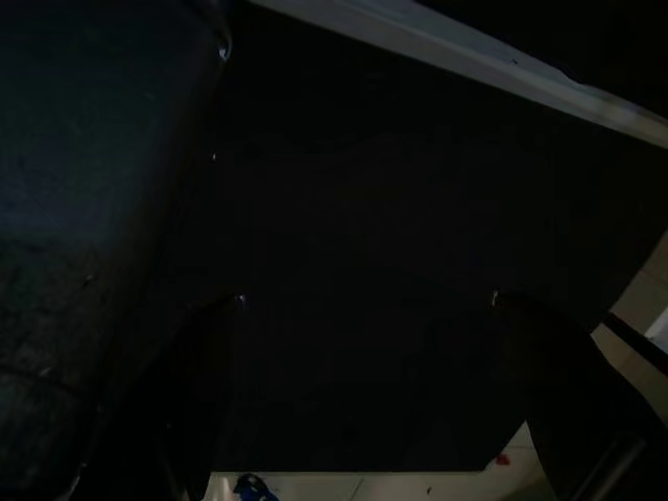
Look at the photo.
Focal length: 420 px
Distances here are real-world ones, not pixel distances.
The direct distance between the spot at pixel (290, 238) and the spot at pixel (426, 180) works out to 14.3 cm.
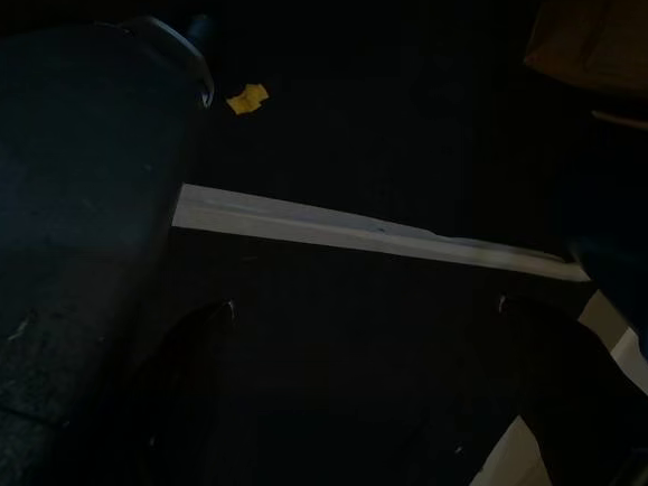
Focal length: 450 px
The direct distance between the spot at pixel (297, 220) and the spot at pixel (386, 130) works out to 15.2 cm.
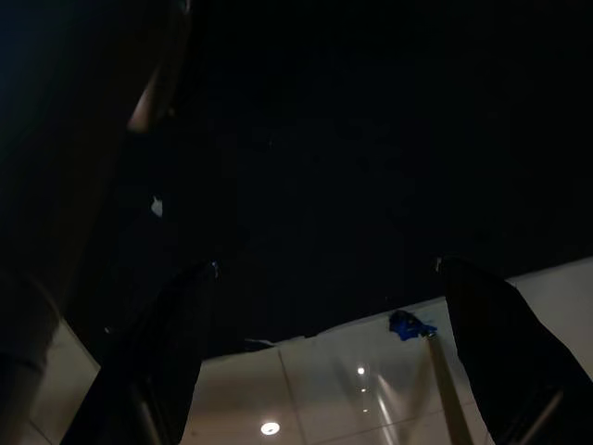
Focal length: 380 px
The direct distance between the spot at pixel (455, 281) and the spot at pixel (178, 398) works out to 7.4 cm.
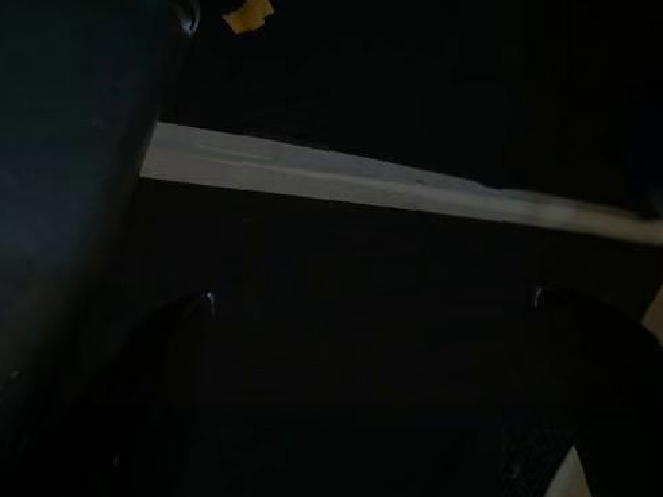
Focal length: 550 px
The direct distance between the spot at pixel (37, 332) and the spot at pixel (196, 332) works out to 3.4 cm.
